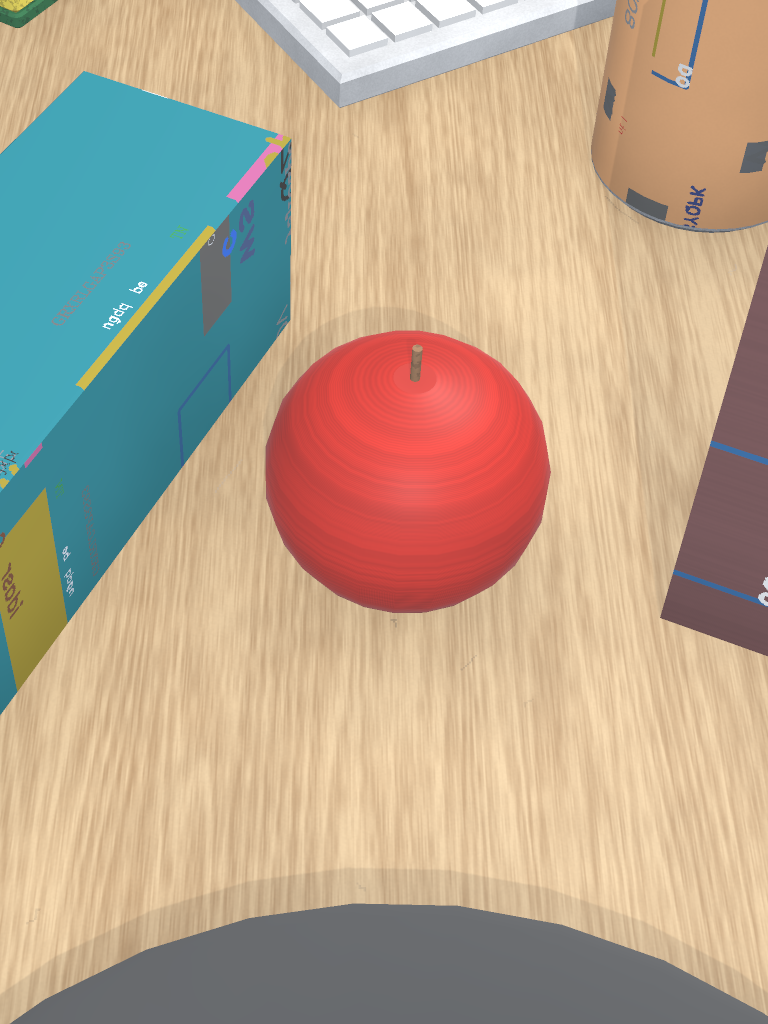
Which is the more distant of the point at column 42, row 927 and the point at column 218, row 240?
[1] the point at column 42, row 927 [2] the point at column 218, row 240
2
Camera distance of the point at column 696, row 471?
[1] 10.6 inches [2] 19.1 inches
2
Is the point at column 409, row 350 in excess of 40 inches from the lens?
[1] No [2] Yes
1
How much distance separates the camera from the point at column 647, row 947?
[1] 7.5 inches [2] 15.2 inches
2
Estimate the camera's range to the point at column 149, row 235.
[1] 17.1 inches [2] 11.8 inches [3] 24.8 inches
1
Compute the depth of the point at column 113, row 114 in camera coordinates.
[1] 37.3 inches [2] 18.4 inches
2
